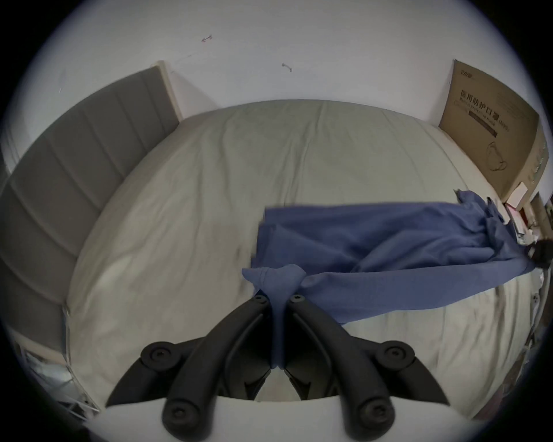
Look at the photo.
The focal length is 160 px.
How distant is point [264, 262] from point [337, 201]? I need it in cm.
14.3 centimetres
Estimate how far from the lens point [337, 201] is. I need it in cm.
23.8 centimetres
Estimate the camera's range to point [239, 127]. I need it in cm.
43.8 centimetres
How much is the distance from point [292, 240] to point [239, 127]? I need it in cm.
41.6 centimetres
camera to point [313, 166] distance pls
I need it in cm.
29.2 centimetres
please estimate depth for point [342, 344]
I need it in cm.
5.0 centimetres
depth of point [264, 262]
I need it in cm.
18.8 centimetres
